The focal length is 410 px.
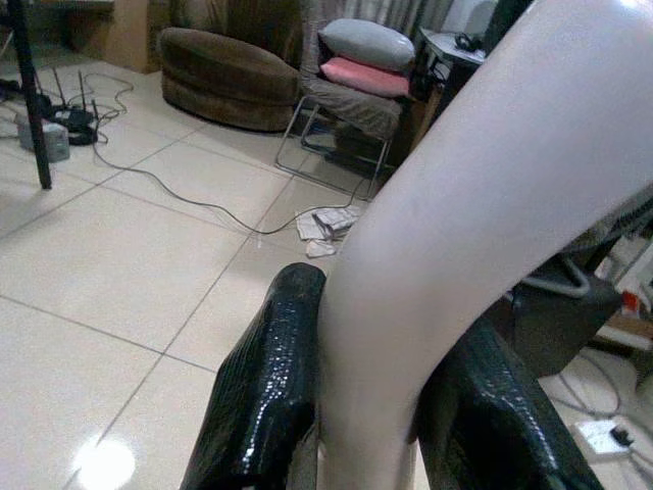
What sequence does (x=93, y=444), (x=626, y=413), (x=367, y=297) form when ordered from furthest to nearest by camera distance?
(x=626, y=413)
(x=93, y=444)
(x=367, y=297)

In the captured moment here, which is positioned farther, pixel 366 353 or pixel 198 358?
pixel 198 358

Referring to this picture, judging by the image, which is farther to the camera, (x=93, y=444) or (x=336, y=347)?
(x=93, y=444)

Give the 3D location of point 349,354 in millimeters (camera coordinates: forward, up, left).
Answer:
(65, -18, -4)

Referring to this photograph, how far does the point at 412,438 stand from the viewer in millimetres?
75

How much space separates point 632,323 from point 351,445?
4.518ft

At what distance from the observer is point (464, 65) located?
0.857m

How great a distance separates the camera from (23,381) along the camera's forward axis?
0.736 meters

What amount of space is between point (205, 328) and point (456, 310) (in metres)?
0.928

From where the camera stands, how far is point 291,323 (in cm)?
6.5

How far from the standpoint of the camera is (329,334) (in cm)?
6.7

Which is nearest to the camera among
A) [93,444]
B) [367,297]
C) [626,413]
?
[367,297]

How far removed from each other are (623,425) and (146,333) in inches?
44.60

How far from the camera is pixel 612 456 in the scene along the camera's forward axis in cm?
88.6

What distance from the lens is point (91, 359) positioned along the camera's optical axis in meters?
0.799

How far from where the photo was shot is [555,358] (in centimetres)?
100.0

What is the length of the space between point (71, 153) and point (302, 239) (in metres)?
0.812

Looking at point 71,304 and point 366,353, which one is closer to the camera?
point 366,353

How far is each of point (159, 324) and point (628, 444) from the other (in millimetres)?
1053

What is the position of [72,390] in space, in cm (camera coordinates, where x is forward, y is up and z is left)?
(74.4, -27.0, 45.7)

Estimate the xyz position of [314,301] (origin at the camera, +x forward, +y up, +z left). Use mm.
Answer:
(72, -11, 2)

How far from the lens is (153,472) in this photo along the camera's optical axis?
67.5 centimetres

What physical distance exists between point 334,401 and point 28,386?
2.876 ft
